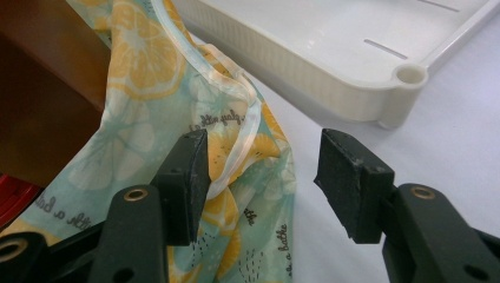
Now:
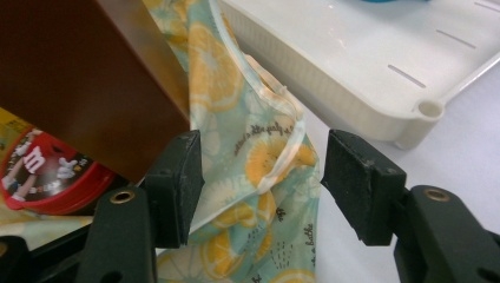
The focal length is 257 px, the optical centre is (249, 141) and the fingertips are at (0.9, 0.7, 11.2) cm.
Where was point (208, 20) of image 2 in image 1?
[141, 0]
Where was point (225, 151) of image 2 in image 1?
[163, 146]
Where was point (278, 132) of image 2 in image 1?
[236, 121]
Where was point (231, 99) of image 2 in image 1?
[169, 85]
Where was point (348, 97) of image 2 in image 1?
[319, 74]
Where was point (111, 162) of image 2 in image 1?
[16, 168]
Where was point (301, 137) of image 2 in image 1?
[256, 126]
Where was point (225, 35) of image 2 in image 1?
[163, 15]
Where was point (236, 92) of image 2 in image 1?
[176, 77]
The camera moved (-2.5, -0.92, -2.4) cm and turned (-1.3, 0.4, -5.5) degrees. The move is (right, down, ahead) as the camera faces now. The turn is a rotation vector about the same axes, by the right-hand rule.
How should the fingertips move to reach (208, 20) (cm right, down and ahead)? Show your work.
Same point in image 1: (141, 0)
Lens distortion: small
With the camera's turn undone = (141, 0) rotated by (1.3, -0.4, 5.5) degrees = (152, -18)
Shift in x = 152 - 208 = -56 px
Pixels from centre = 152 - 249 = -97 px
Depth = (focal length * move right - pixels from centre * move ahead) / shift = (257 * (-2.5) - (-97) * (-2.4)) / (-56) = (-642.5 - 232.8) / (-56) = -875.3 / (-56) = 15.6 cm
Right of the camera = (x - centre x) * depth / focal length = (208 - 249) * 15.6 / 257 = -2.5 cm
Down from the camera = (y - centre y) * depth / focal length = (20 - 141) * 15.6 / 257 = -7.3 cm
From the fingertips = (right, down, depth) - fingertips = (-2.5, -7.3, 15.6) - (0.9, 0.7, 11.2) = (-3.4, -8.0, 4.4) cm
Would the fingertips close on that exact spot? no
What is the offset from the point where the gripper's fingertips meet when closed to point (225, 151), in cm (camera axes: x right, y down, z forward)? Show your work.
Same point in image 1: (163, 146)
Lens distortion: small
With the camera's turn undone = (163, 146) rotated by (1.3, -0.4, 5.5) degrees = (161, 132)
Shift in x = 161 - 225 = -64 px
Pixels from centre = 161 - 249 = -88 px
Depth = (focal length * move right - pixels from centre * move ahead) / shift = (257 * (-2.5) - (-88) * (-2.4)) / (-64) = (-642.5 - 211.2) / (-64) = -853.7 / (-64) = 13.3 cm
Right of the camera = (x - centre x) * depth / focal length = (225 - 249) * 13.3 / 257 = -1.2 cm
Down from the camera = (y - centre y) * depth / focal length = (151 - 141) * 13.3 / 257 = 0.5 cm
From the fingertips = (right, down, depth) - fingertips = (-1.2, 0.5, 13.3) - (0.9, 0.7, 11.2) = (-2.1, -0.2, 2.1) cm
Would the fingertips close on that exact spot? no
